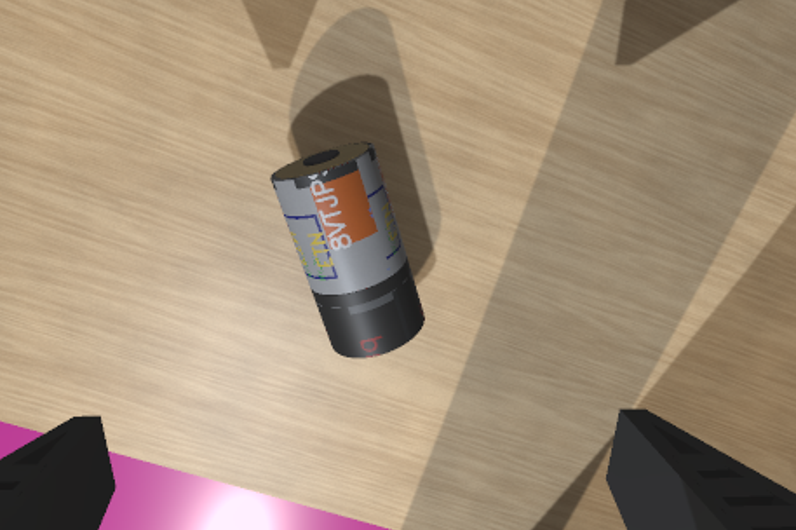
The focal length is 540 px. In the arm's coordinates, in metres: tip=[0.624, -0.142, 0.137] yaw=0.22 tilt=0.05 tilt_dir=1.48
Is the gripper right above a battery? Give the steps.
Battery: pixel (350, 250)
Spot straight below the gripper: (359, 290)
Offset right in the picture ≈ -0.002 m
Offset up in the picture ≈ 0.013 m
Picture right, in the arm's axes = (cos(yaw), sin(yaw)) = (cos(0.22), sin(0.22)) = (0.976, 0.218)
Picture up, in the arm's axes = (-sin(yaw), cos(yaw)) = (-0.218, 0.976)
Move = offset right * picture right + offset up * picture up = -0.002 * (0.976, 0.218) + 0.013 * (-0.218, 0.976) = (-0.005, 0.012) m
Target = tip + move = (0.624, -0.142) + (-0.005, 0.012) = (0.619, -0.130) m
Length of the move = sqrt((-0.005)^2 + 0.012^2) = 0.013 m
Lined up (within 0.02 m)? 0.013 < 0.02, so yes
